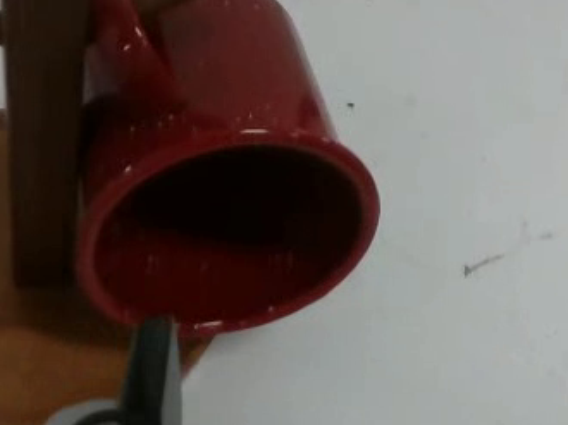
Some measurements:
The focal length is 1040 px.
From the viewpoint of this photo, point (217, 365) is 40.1 centimeters away.
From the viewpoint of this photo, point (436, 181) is 48.2 centimeters away.
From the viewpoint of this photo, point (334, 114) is 49.7 centimeters away.
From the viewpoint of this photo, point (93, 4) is 29.9 centimeters away.
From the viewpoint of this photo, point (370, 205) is 33.3 centimeters away.
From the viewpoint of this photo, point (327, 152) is 31.2 centimeters away.
